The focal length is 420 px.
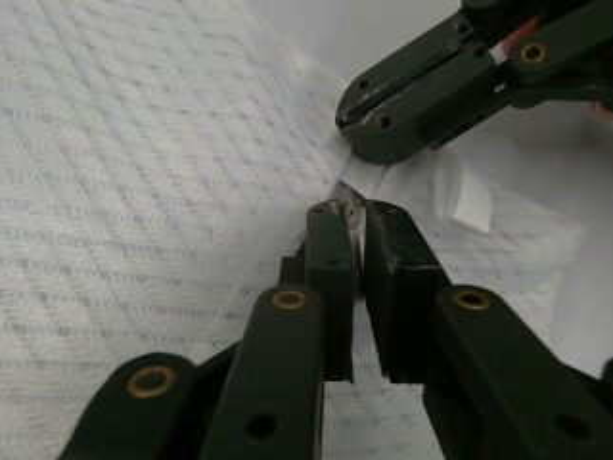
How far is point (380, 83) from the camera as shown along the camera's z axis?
0.341 feet

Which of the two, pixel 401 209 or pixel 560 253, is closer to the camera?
pixel 401 209

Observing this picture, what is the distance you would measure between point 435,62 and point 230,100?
55 millimetres

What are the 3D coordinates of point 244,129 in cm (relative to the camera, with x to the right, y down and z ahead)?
(-1.7, -2.8, 11.4)

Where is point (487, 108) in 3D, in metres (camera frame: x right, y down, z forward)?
(0.045, -0.030, 0.102)

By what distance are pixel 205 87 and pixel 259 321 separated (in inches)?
3.01

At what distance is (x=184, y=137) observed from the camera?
107 mm

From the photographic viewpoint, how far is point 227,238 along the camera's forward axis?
10.3 cm

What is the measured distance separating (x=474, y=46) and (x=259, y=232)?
6.8cm

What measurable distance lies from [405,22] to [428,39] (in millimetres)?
64

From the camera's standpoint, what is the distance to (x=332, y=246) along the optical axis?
0.264ft

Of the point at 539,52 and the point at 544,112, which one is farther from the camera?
the point at 544,112

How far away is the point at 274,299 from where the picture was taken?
67 millimetres

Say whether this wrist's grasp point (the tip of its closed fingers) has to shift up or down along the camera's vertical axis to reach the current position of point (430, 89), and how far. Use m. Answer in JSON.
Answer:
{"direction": "up", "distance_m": 0.035}

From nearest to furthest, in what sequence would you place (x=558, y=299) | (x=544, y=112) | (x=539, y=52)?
(x=539, y=52) → (x=558, y=299) → (x=544, y=112)

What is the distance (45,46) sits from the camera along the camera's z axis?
10.1 cm

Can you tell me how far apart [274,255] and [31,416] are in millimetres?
59

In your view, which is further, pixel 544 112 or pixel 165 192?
pixel 544 112

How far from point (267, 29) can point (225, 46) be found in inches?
0.66

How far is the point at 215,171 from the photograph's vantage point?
0.107 m

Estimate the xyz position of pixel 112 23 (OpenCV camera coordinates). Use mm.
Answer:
(-51, -54, 109)

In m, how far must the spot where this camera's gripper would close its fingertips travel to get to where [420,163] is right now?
0.041

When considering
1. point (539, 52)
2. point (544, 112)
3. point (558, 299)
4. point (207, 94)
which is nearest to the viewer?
point (539, 52)

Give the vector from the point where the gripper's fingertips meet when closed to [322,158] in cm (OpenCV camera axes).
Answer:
(-0.7, -2.3, 0.9)

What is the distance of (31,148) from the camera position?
0.092 m

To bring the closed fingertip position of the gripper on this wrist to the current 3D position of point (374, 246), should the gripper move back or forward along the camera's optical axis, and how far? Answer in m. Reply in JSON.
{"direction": "back", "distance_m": 0.026}

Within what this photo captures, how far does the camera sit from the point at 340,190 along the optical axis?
120 millimetres
